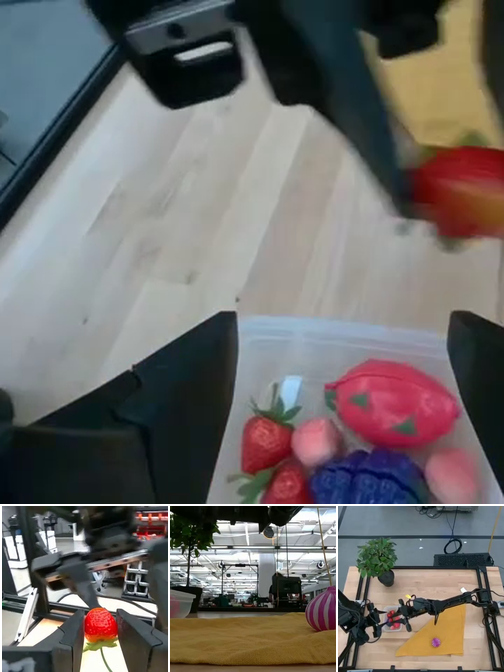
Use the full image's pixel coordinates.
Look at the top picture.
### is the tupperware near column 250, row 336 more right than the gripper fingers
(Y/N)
N

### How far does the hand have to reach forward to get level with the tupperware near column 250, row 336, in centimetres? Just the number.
15.6

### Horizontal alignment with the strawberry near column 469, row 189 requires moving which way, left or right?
right

